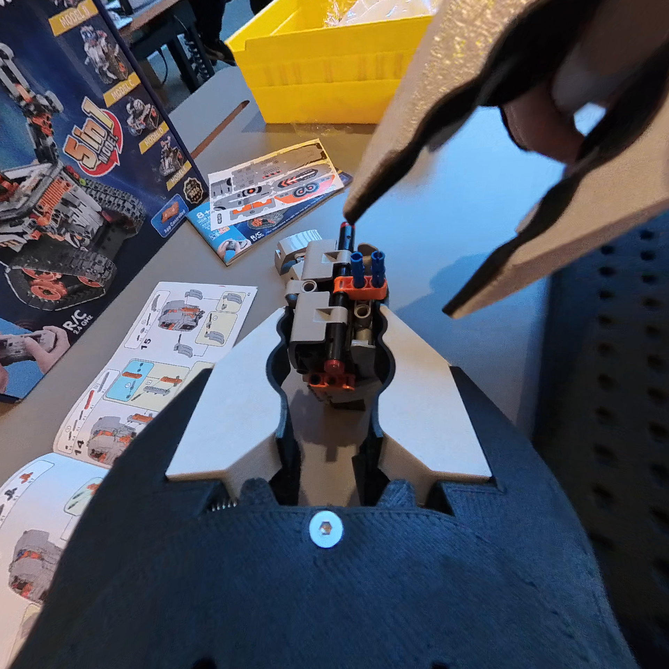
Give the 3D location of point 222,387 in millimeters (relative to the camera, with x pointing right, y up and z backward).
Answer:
(-34, -16, -86)

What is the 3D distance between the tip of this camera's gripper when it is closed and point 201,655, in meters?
0.13

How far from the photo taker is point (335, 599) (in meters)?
0.04

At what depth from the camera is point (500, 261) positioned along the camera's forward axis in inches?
3.35

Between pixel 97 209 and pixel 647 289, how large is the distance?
0.46 metres

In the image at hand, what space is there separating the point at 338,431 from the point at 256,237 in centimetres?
23.3

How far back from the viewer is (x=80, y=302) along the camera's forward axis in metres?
0.29

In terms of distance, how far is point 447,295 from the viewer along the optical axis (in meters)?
0.24

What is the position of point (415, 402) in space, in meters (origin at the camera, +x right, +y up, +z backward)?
(0.023, -0.019, -0.080)

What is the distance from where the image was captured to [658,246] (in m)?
0.20

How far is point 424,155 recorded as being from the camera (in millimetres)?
339

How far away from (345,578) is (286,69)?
20.26 inches

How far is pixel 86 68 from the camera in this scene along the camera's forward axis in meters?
0.24

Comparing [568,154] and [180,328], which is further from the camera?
[180,328]

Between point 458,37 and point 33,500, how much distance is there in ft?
1.11

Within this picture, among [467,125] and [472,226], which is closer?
[472,226]

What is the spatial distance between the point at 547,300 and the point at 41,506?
0.40m

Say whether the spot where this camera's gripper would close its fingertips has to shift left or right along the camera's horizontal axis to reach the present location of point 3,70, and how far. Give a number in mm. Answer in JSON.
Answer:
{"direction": "left", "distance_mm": 238}

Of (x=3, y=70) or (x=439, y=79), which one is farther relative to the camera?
(x=3, y=70)

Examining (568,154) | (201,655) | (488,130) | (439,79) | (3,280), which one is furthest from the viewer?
(488,130)

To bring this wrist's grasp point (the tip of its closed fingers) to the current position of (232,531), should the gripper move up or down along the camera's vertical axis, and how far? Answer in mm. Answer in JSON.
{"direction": "down", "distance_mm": 50}

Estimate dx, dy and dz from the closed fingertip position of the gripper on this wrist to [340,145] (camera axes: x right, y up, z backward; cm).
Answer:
(0.9, 24.4, -23.2)

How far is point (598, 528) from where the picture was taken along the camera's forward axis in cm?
13.7

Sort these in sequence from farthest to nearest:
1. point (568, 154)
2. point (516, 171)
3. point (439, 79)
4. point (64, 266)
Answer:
point (516, 171) → point (64, 266) → point (568, 154) → point (439, 79)

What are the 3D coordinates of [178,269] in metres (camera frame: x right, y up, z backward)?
(-0.180, 0.075, -0.325)

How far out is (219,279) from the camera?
0.30m

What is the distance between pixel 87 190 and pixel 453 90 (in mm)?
333
